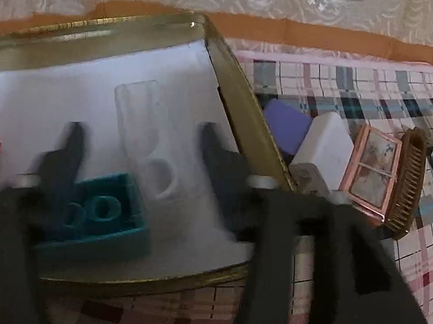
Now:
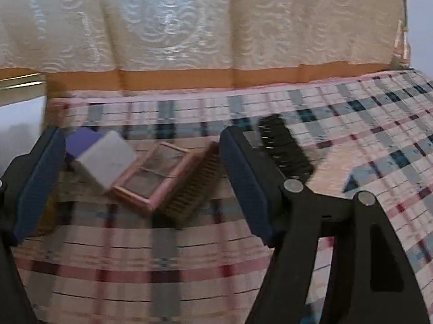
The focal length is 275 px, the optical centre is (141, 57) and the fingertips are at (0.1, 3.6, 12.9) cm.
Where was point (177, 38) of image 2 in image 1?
out of view
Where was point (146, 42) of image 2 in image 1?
out of view
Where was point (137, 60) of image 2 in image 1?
[313, 10]
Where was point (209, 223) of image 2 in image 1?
[413, 229]
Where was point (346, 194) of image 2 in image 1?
out of view
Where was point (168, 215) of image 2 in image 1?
[391, 226]
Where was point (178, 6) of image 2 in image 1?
out of view
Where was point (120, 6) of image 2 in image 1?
out of view
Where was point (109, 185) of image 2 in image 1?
[336, 190]
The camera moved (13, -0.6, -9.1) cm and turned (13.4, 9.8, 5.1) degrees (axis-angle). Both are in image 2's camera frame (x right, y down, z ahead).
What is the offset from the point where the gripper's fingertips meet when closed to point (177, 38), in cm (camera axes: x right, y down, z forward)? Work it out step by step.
Match in image 1: out of view, so can't triangulate
Depth ~ 32.9 cm
Right of the camera = (x - centre x) * depth / focal length = (177 - 141) * 32.9 / 275 = 4.3 cm
Down from the camera = (y - centre y) * depth / focal length = (38 - 57) * 32.9 / 275 = -2.3 cm
Offset = (right, down, depth) - fingertips = (4.3, -2.3, 32.9) - (0.1, 3.6, 12.9) = (4.2, -5.9, 20.0) cm
Between the fingers? no
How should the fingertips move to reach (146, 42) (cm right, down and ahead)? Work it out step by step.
Match in image 1: out of view, so can't triangulate
Depth ~ 33.8 cm
Right of the camera = (x - centre x) * depth / focal length = (146 - 141) * 33.8 / 275 = 0.6 cm
Down from the camera = (y - centre y) * depth / focal length = (42 - 57) * 33.8 / 275 = -1.8 cm
Offset = (right, down, depth) - fingertips = (0.6, -1.8, 33.8) - (0.1, 3.6, 12.9) = (0.5, -5.4, 20.9) cm
Between the fingers? no
